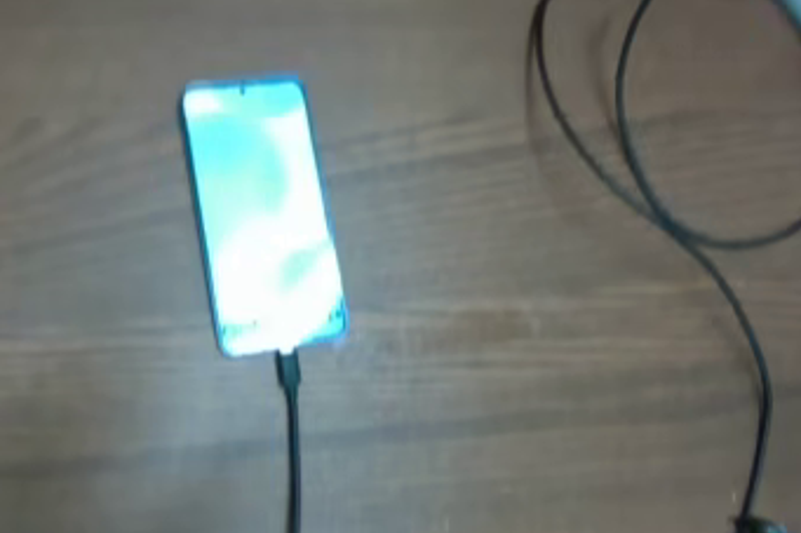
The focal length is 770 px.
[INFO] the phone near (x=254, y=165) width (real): 7 cm
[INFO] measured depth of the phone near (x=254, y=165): 45 cm
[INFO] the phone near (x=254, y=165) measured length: 16 cm
